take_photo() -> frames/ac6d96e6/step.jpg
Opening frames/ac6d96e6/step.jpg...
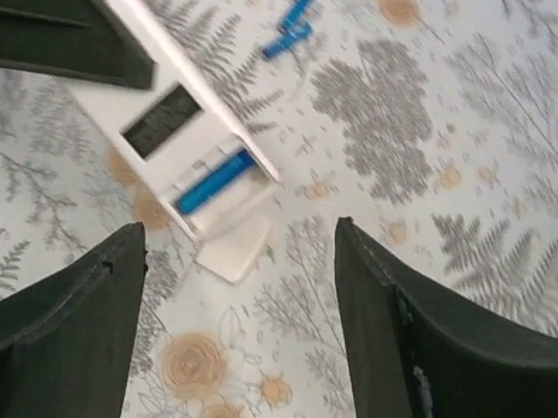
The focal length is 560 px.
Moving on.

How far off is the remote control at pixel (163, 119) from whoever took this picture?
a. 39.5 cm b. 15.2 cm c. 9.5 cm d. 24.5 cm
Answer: d
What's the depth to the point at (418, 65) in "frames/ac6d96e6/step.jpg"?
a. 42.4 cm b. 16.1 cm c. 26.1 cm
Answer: a
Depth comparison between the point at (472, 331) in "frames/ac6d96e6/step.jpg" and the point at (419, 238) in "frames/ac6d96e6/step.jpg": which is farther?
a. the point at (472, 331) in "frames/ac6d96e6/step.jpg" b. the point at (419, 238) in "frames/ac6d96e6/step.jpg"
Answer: b
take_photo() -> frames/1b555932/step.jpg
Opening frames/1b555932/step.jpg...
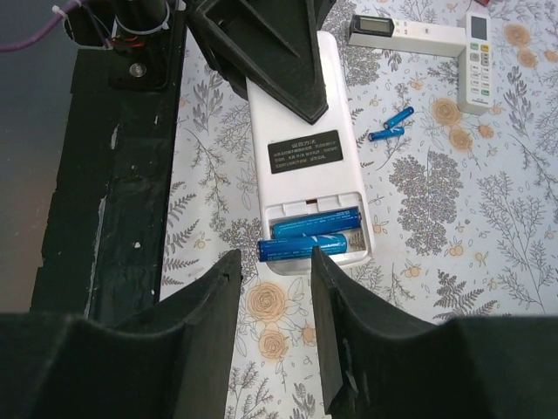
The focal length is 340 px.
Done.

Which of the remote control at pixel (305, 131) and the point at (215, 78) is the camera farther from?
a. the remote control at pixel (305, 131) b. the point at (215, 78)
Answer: b
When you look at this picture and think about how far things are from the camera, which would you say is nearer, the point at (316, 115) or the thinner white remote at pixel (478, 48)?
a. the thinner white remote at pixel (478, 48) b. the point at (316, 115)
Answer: b
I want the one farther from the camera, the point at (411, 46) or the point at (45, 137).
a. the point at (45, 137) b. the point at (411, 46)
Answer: b
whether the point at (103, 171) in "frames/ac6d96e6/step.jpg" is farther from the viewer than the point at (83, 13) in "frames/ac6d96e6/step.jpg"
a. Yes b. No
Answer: a
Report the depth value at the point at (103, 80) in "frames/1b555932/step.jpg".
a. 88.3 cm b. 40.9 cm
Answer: b
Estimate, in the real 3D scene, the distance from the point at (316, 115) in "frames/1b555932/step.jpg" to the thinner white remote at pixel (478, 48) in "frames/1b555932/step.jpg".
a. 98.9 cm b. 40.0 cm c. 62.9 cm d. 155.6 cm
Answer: b
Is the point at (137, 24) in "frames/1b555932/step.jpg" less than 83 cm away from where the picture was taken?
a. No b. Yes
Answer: b
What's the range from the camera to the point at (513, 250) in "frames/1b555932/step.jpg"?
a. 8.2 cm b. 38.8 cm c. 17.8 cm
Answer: b
